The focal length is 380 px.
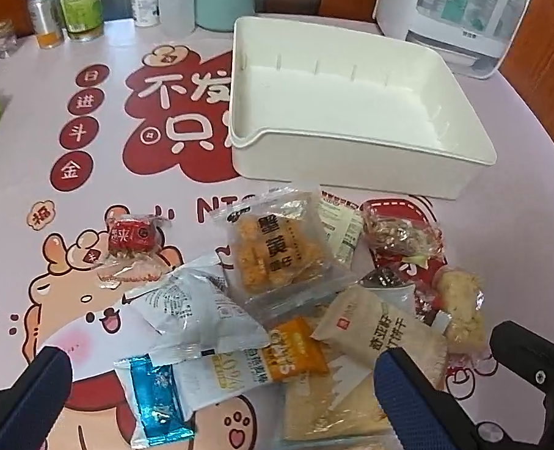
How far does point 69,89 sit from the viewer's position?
0.470 m

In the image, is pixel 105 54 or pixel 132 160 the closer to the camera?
pixel 132 160

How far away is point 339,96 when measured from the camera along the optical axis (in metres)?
0.523

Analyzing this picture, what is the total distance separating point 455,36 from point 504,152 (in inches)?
8.59

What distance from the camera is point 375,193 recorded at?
1.419ft

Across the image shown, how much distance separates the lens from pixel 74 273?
12.67 inches

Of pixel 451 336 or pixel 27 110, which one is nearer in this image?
pixel 451 336

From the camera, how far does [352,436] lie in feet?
0.866

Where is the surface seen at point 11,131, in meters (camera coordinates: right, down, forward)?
(-0.358, -0.137, 0.411)

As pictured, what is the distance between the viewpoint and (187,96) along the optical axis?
1.583 ft

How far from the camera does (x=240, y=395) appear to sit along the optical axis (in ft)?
0.948

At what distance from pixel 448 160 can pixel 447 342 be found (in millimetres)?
189

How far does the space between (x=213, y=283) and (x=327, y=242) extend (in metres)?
0.109

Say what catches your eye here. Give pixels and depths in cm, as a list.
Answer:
- open white plastic bin [344, 107]: 51.2 cm

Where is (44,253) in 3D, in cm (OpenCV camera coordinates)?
(-23.3, 2.7, 32.6)

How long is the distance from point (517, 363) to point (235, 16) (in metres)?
0.631

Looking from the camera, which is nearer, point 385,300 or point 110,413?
point 110,413

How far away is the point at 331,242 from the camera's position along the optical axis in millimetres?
370
